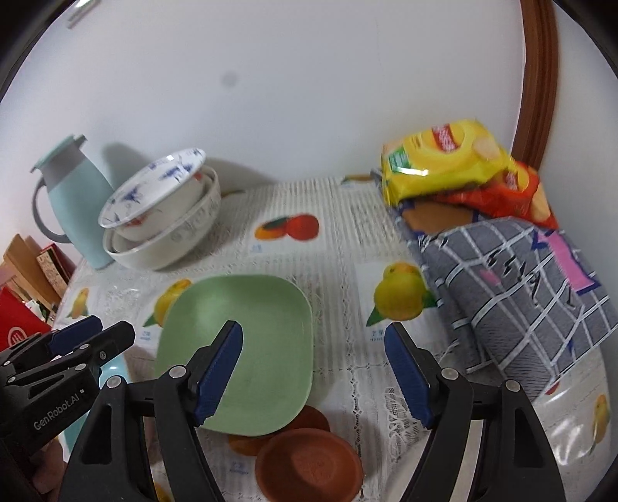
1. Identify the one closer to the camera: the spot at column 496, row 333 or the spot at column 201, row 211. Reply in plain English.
Of the two, the spot at column 496, row 333 and the spot at column 201, row 211, the one nearest the camera is the spot at column 496, row 333.
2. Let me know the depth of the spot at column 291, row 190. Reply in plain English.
The camera sees the spot at column 291, row 190 at a depth of 36.3 cm.
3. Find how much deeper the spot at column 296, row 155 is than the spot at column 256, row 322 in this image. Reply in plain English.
The range offset of the spot at column 296, row 155 beyond the spot at column 256, row 322 is 14.0 cm.
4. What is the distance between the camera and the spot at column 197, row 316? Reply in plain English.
In this image, the depth of the spot at column 197, row 316 is roughly 22.0 cm.
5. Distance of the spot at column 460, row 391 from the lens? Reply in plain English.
The spot at column 460, row 391 is at a depth of 5.7 cm.
